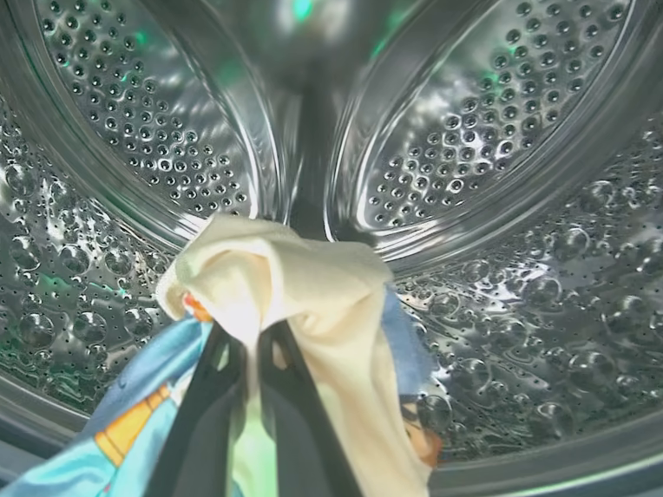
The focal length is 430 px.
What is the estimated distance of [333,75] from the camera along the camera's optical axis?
1.046ft

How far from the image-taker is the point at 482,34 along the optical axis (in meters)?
0.320

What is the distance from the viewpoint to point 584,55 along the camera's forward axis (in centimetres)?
31.8

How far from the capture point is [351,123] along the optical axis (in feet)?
1.122

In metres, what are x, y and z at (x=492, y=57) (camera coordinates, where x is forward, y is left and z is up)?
(0.326, -0.110, 0.133)

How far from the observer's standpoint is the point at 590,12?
0.305m

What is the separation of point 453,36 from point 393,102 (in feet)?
0.185

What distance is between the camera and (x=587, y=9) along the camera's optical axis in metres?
0.305

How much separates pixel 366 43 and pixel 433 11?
46 mm

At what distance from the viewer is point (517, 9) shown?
0.310 meters

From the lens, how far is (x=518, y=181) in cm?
35.3

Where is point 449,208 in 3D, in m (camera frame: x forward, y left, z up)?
(0.366, -0.091, 0.032)

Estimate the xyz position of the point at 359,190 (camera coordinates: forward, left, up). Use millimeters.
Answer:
(368, -22, 48)

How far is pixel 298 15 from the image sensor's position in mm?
292
